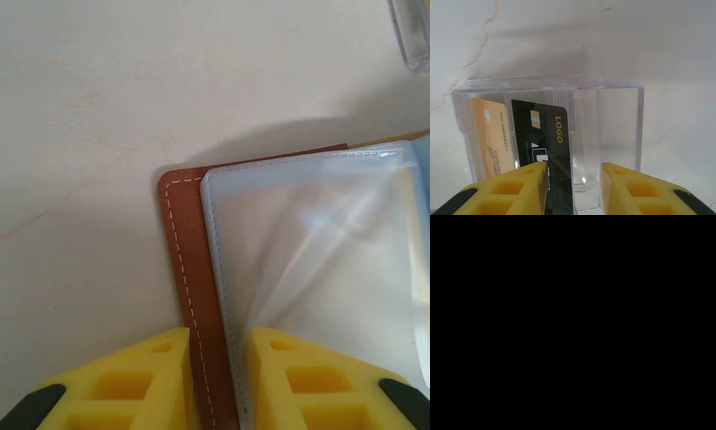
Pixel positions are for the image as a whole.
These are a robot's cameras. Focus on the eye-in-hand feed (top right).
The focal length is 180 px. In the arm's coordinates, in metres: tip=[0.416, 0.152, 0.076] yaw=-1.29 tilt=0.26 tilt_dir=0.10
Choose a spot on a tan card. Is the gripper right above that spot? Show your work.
Tan card: pixel (490, 134)
Spot straight below the gripper: (574, 163)
Offset right in the image: about -0.057 m
Offset up in the image: about 0.008 m
Image right, in the arm's axes = (cos(yaw), sin(yaw)) = (cos(-1.29), sin(-1.29)) = (0.277, -0.961)
Image up, in the arm's axes = (-sin(yaw), cos(yaw)) = (0.961, 0.277)
Move = offset right * image right + offset up * image up = -0.057 * (0.277, -0.961) + 0.008 * (0.961, 0.277) = (-0.008, 0.057) m
Target = tip + move = (0.416, 0.152) + (-0.008, 0.057) = (0.408, 0.209) m
Length of the move = sqrt((-0.008)^2 + 0.057^2) = 0.058 m
Lined up (within 0.02 m)? 0.058 >= 0.02, so no
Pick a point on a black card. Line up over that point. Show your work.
Black card: pixel (548, 139)
Spot straight below the gripper: (574, 163)
Offset right in the image: about -0.014 m
Offset up in the image: about 0.013 m
Image right, in the arm's axes = (cos(yaw), sin(yaw)) = (cos(-1.29), sin(-1.29)) = (0.277, -0.961)
Image up, in the arm's axes = (-sin(yaw), cos(yaw)) = (0.961, 0.277)
Move = offset right * image right + offset up * image up = -0.014 * (0.277, -0.961) + 0.013 * (0.961, 0.277) = (0.009, 0.017) m
Target = tip + move = (0.416, 0.152) + (0.009, 0.017) = (0.425, 0.169) m
Length of the move = sqrt(0.009^2 + 0.017^2) = 0.019 m
Lined up already (within 0.02 m)? 0.019 < 0.02, so yes
